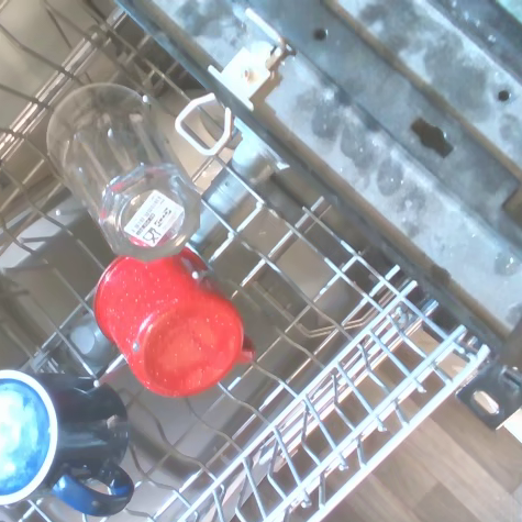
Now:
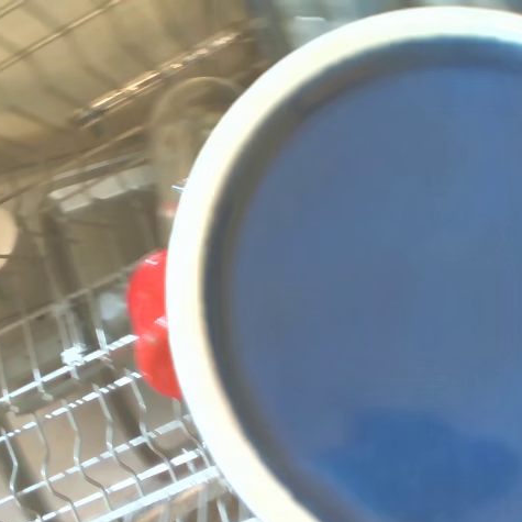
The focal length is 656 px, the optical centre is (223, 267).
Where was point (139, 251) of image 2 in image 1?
[92, 276]
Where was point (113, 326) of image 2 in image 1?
[97, 357]
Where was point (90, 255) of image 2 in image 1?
[44, 300]
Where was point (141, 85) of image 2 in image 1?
[26, 122]
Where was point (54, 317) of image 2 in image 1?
[34, 372]
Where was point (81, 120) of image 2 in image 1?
out of view
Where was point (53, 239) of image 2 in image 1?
[2, 299]
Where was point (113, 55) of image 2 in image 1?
out of view
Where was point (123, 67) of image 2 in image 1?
[3, 110]
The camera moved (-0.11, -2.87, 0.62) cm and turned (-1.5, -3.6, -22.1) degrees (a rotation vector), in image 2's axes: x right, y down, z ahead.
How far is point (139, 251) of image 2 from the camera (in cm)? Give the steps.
Same point in image 1: (92, 276)
Lens distortion: small
Corrected for the turn = (92, 276) rotated by (1.5, 3.6, 22.1) degrees = (143, 218)
Shift in y = 218 - 251 = -33 px
Pixels from centre = 218 - 267 = -49 px
Depth = (focal length * move down - pixels from centre * move ahead) / shift = (656 * (-2.87) - (-49) * 0.62) / (-33) = (-1882.72 - (-30.38)) / (-33) = -1852.34 / (-33) = 56.1 cm
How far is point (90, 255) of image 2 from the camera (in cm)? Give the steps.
Same point in image 1: (44, 300)
Lens distortion: small
Corrected for the turn = (44, 300) rotated by (1.5, 3.6, 22.1) degrees = (91, 222)
Shift in y = 222 - 255 = -33 px
Pixels from centre = 222 - 267 = -45 px
Depth = (focal length * move down - pixels from centre * move ahead) / shift = (656 * (-2.87) - (-45) * 0.62) / (-33) = (-1882.72 - (-27.9)) / (-33) = -1854.82 / (-33) = 56.2 cm
